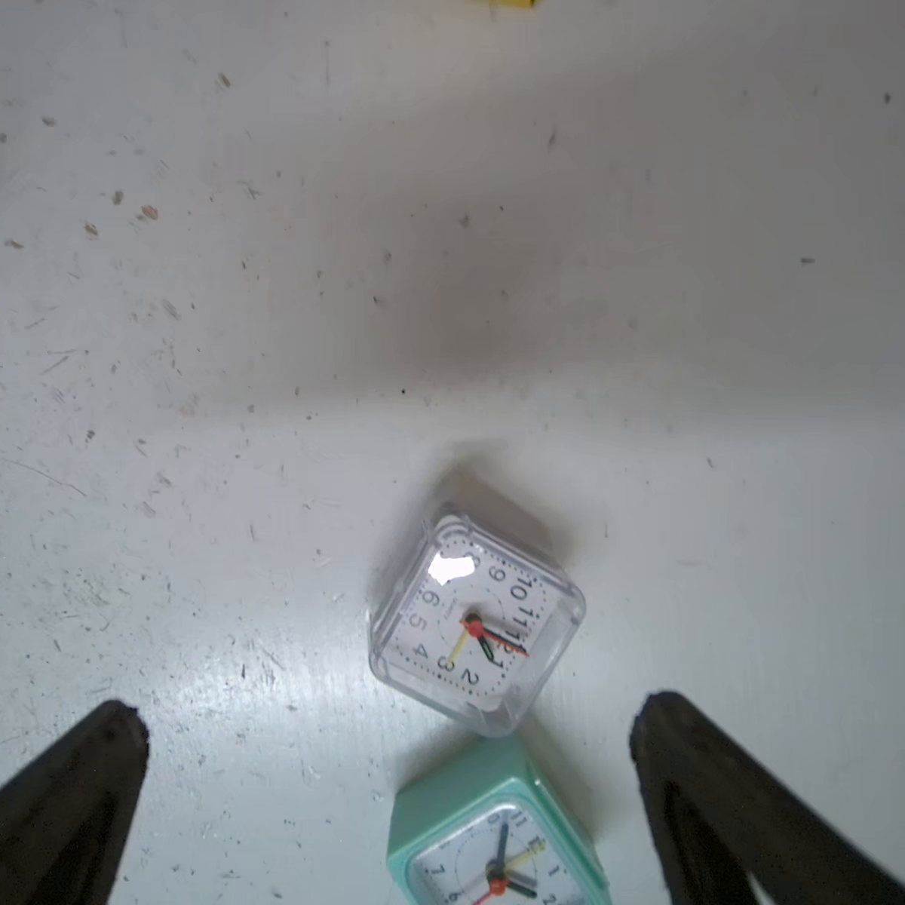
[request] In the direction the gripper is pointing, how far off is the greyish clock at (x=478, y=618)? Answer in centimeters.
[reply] Something like 7.3 centimeters.
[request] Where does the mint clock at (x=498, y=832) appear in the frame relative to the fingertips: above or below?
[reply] In the frame, the mint clock at (x=498, y=832) is below the fingertips.
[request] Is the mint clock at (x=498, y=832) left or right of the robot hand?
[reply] I'm going with right.
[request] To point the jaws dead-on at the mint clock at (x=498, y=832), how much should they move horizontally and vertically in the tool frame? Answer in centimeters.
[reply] To center the mint clock at (x=498, y=832) on the tool axis, the gripper moves 4.3 centimeters to the right and 11.6 centimeters down.
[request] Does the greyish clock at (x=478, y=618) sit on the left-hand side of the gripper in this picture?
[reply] No.
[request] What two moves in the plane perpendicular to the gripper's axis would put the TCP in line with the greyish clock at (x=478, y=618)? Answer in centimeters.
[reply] It's 3.4 centimeters to the right and 4.5 centimeters down in the gripper's frame.
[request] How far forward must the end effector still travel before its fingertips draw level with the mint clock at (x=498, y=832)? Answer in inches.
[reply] Estimated 1.8 inches.
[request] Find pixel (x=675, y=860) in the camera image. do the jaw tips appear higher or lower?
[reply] The jaw tips are higher in the camera image.
